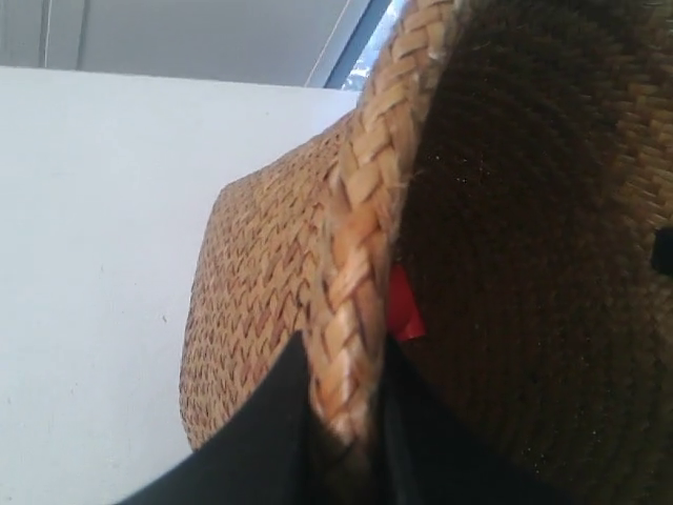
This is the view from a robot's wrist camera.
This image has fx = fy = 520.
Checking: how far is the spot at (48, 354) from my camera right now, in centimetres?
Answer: about 38.9 cm
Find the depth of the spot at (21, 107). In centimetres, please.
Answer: about 52.3 cm
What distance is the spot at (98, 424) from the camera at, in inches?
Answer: about 14.7 in
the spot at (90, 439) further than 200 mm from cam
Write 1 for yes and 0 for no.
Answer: 1
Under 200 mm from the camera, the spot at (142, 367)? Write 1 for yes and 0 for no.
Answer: 0
